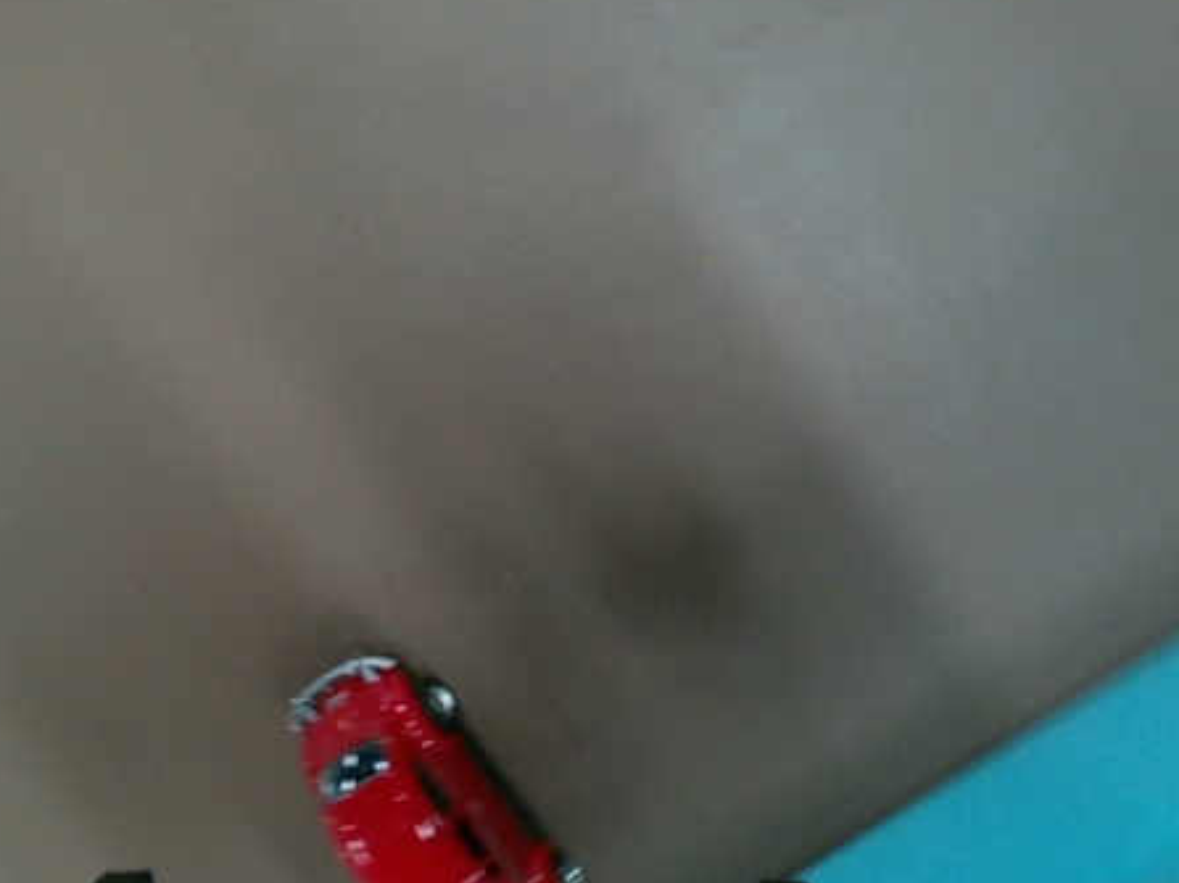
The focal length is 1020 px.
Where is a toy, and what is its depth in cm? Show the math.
Pixel: (436, 821)
Endpoints: (358, 880), (499, 778)
Apparent size = √((499 - 358)² + (880 - 778)²) = 174 px
True size ≈ 5.0 cm
Depth = focal length × true size / apparent size = 1020 × 5.0 / 174 = 29.3 cm
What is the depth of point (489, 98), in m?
0.261
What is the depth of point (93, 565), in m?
0.315
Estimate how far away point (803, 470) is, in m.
0.272
